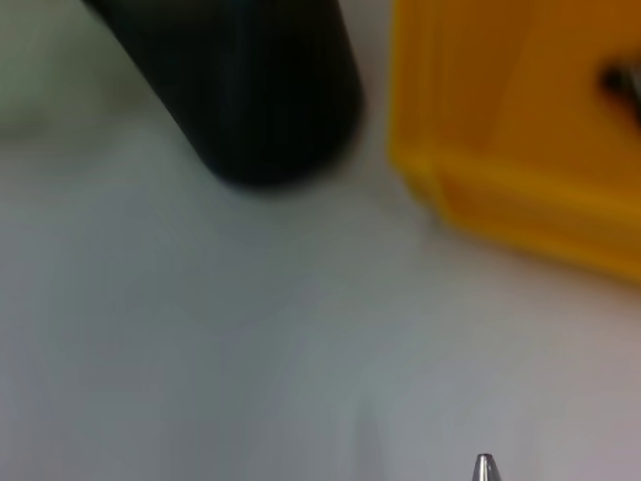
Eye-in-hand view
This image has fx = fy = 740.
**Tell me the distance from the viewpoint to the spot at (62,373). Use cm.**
31.0 centimetres from the camera.

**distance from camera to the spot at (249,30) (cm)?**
Close to 23.4 centimetres.

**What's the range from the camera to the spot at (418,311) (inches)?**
Roughly 11.2 inches from the viewpoint.

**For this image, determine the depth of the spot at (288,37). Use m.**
Somewhere near 0.249 metres.

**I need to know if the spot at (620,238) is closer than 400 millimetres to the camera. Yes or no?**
Yes.

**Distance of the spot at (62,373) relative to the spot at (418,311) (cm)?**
Just about 15.0 centimetres.

